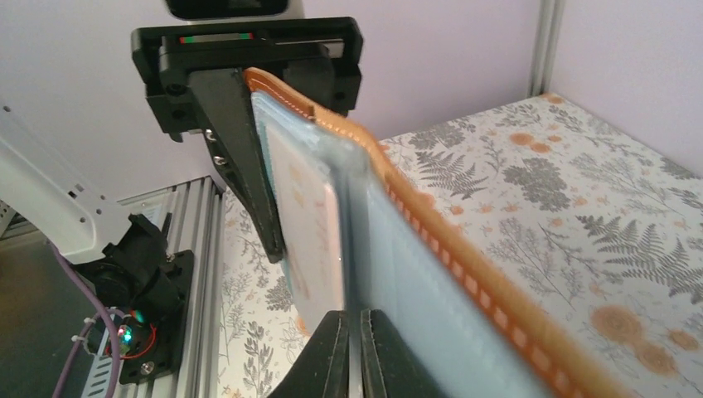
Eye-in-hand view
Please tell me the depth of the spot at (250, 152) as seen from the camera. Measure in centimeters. About 14.1 centimeters
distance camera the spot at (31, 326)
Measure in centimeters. About 51.3 centimeters
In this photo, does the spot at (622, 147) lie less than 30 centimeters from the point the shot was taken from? No
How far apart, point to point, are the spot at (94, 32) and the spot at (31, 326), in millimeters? About 445 millimeters
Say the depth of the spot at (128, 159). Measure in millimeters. About 672 millimeters
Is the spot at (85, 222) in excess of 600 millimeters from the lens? No
